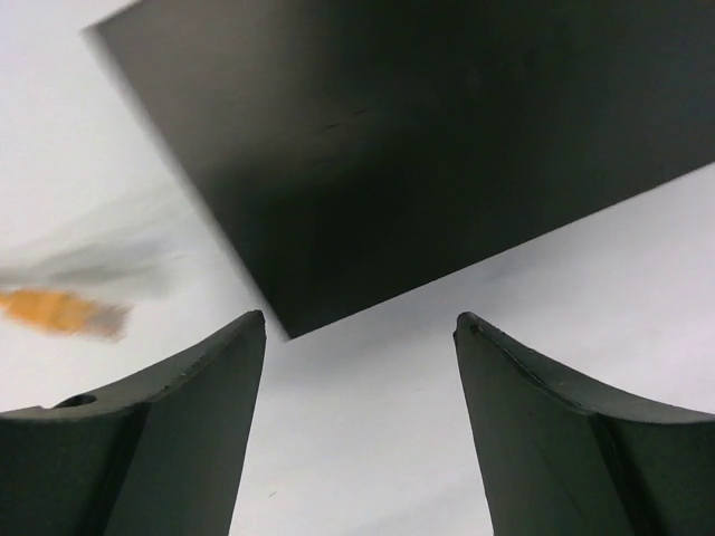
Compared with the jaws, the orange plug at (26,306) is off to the left.
